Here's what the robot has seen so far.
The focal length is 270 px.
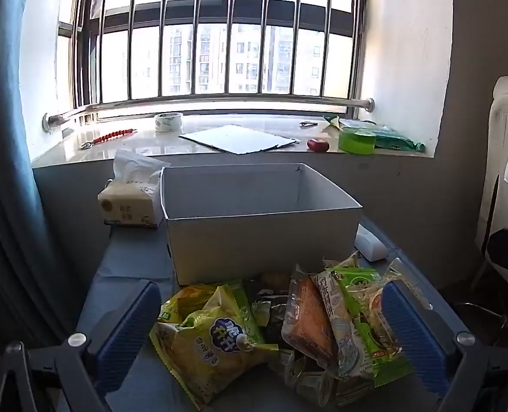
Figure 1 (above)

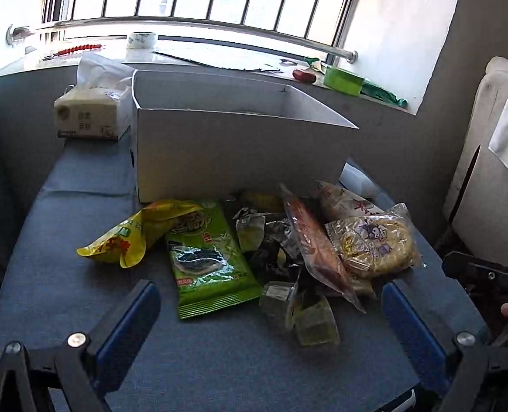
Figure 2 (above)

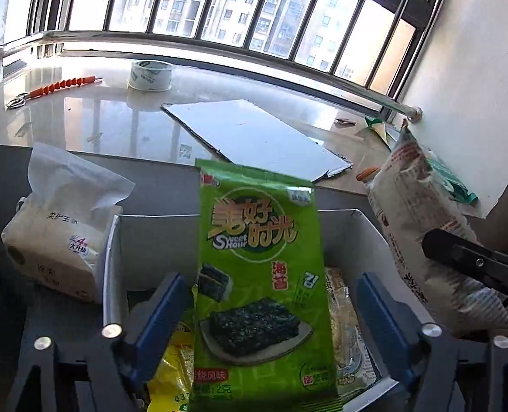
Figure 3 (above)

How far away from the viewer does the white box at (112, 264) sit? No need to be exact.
The depth is 0.18m.
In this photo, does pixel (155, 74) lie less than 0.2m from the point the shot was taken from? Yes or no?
No
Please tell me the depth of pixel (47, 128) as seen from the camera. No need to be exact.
Looks like 0.28m.
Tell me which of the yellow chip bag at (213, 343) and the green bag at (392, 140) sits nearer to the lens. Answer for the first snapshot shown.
The yellow chip bag.
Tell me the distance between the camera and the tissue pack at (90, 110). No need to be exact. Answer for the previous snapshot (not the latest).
Roughly 0.37m.
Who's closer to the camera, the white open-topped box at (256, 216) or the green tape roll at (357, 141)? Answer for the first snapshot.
The nearer one is the white open-topped box.
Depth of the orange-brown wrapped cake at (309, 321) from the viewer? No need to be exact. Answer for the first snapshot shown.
Somewhere near 0.26m.
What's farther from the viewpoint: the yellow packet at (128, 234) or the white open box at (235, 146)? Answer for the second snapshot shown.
I think the white open box.
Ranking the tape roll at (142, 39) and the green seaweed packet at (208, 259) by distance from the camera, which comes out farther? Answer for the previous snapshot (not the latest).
The tape roll sits farther back.
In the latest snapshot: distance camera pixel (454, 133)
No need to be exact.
0.62m, roughly.
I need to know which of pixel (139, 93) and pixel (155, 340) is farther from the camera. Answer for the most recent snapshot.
Pixel (139, 93) is further away.
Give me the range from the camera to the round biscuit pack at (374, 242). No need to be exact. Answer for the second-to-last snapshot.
It's roughly 0.26m from the lens.
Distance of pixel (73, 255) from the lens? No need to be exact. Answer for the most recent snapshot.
About 0.21m from the camera.
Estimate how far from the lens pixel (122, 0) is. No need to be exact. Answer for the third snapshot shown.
About 0.47m from the camera.
